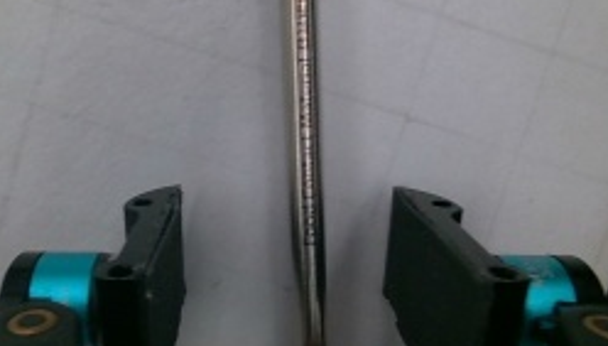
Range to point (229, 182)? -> 11.0 cm
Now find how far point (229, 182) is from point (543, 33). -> 7.0 cm
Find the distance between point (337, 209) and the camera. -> 11.3 cm
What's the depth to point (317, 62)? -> 11.0 cm
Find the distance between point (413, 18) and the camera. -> 11.1 cm
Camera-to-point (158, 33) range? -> 10.6 cm
